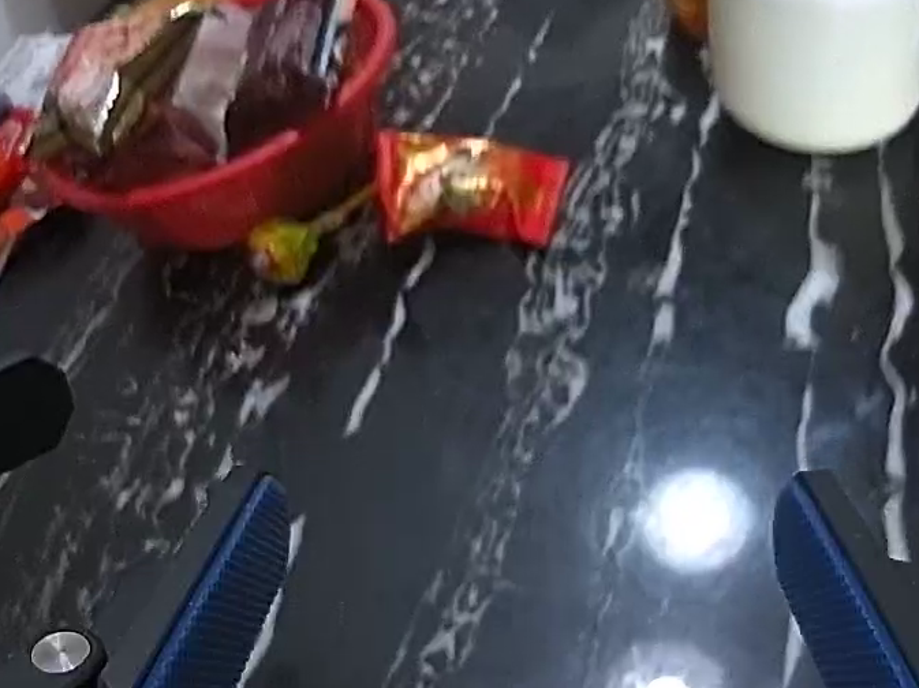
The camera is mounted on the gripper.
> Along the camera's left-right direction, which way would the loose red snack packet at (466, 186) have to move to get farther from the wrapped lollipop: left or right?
right
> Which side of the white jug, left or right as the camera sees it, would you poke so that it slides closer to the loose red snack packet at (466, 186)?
right
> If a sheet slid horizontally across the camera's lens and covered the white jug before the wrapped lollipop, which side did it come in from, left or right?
right
